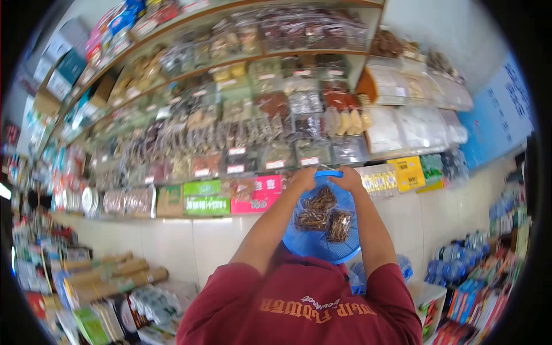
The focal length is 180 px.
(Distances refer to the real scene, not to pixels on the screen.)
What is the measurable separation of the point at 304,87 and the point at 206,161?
0.71 metres

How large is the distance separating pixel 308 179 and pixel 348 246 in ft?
1.04

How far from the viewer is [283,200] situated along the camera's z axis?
52.1 cm

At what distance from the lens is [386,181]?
2.899 feet

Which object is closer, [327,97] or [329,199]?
[329,199]

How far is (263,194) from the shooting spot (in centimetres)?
94.7

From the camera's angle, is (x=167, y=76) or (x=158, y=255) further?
(x=158, y=255)

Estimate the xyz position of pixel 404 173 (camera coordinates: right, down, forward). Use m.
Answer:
(0.924, -0.026, 0.944)

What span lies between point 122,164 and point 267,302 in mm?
1355

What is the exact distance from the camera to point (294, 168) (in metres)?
0.95

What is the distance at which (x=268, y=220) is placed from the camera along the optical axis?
0.47 m

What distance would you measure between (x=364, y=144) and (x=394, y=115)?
347 millimetres

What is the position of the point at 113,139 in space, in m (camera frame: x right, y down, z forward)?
(-1.401, -0.333, 1.096)

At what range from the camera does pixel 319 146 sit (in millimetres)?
932

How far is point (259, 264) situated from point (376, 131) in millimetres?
968

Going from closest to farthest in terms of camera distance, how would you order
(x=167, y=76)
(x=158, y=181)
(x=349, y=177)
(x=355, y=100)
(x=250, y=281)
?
(x=250, y=281) → (x=349, y=177) → (x=167, y=76) → (x=355, y=100) → (x=158, y=181)

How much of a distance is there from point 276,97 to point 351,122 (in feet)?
1.57

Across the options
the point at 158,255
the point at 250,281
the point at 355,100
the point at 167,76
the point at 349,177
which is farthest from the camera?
the point at 158,255

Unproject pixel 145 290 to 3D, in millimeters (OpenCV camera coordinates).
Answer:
(-1120, 1033, 1057)

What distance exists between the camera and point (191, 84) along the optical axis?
3.023 ft

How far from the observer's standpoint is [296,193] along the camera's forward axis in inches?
21.39

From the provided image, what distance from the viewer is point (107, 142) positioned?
1.18 metres

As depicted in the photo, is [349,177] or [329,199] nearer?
[349,177]
